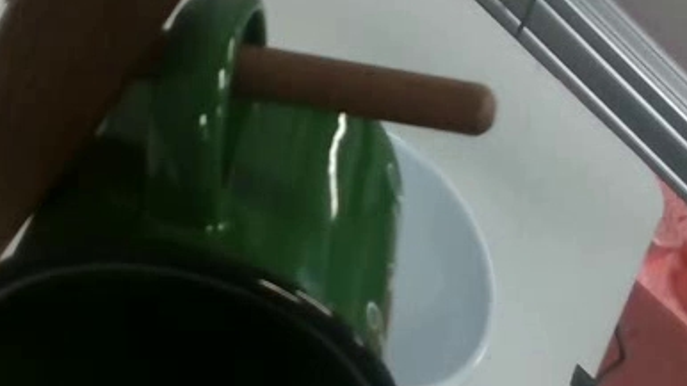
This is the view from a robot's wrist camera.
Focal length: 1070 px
> What is the longest dimension of the peg?
4.6 cm
> Depth reading at the peg?
18.5 cm
